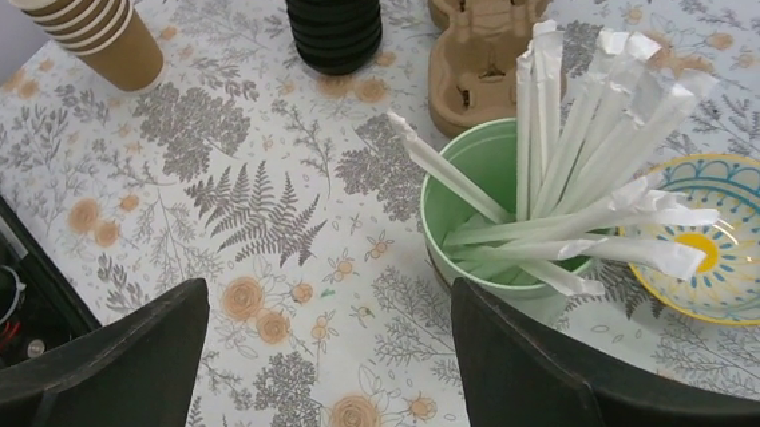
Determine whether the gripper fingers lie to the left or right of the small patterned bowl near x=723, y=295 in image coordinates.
left
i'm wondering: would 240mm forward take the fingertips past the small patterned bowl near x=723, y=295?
yes
